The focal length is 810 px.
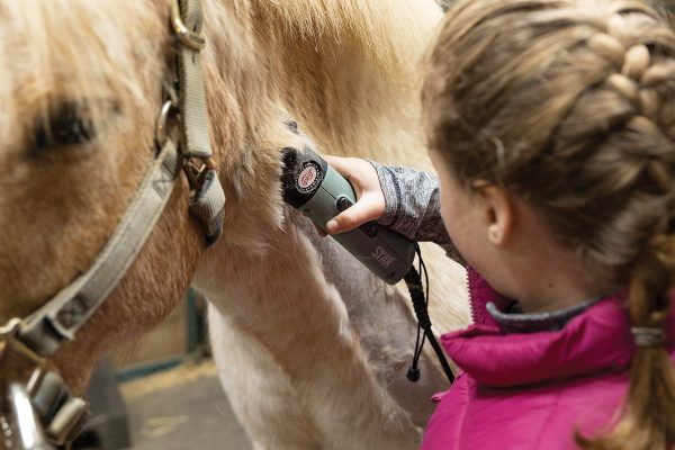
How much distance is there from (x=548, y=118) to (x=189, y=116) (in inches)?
13.1

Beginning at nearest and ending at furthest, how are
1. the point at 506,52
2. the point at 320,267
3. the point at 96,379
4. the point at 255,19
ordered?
the point at 506,52, the point at 255,19, the point at 320,267, the point at 96,379

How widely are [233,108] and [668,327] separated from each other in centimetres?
47

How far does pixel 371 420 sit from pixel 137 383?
204 cm

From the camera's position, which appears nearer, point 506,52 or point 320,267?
point 506,52

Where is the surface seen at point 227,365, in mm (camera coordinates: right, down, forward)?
(-180, 229, 1322)

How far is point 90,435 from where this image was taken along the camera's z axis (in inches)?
98.0

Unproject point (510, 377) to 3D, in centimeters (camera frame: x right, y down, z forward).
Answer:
(16, 14, 73)

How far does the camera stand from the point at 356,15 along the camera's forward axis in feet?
3.06

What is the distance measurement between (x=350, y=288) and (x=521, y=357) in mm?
440

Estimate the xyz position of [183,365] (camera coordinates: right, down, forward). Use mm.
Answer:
(-597, 544, 3137)

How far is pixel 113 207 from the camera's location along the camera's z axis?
0.73 metres

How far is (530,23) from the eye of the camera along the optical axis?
0.68 metres

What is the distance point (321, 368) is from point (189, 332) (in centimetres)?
207

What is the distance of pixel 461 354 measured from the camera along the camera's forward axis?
2.54ft

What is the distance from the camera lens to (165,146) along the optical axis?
2.51 ft

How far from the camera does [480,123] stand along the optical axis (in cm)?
69

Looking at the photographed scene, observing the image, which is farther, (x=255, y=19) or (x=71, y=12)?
(x=255, y=19)

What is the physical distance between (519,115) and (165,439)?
7.48ft

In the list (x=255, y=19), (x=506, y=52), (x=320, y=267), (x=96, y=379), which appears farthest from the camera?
(x=96, y=379)

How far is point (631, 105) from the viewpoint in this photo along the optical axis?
2.08 feet

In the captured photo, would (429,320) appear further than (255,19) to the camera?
Yes

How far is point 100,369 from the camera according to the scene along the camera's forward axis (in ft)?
8.94
